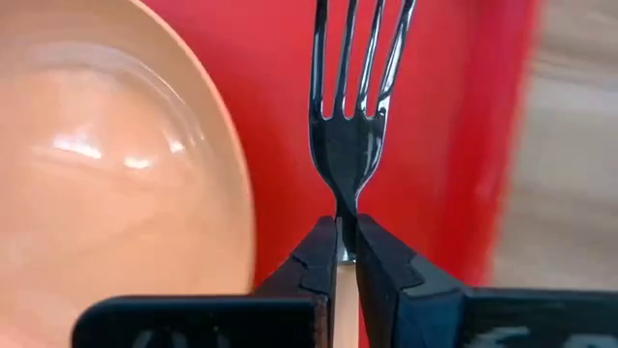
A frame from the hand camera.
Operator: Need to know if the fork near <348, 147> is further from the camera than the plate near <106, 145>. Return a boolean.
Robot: False
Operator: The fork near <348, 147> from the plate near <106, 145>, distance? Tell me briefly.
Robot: Just about 15.6 centimetres.
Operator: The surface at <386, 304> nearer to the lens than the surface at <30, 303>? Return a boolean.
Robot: True
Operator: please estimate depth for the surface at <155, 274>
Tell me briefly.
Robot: Close to 17.8 centimetres.
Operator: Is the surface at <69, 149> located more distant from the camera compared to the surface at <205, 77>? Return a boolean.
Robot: True
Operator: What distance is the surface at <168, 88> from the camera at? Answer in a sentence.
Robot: The camera is 16.6 centimetres from the surface at <168, 88>.
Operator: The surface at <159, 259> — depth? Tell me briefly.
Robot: Depth: 17.8 centimetres.
